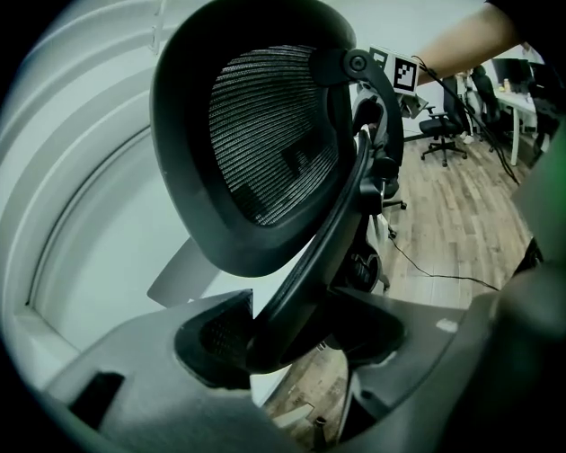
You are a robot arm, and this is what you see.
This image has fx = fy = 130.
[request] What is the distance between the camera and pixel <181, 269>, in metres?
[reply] 0.537
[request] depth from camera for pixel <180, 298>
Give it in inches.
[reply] 21.0
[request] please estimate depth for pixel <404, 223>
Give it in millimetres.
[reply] 973
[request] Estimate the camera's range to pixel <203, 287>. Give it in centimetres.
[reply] 60.8
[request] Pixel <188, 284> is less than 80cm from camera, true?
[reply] yes
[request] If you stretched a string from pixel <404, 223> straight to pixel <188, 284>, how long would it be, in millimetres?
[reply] 1640
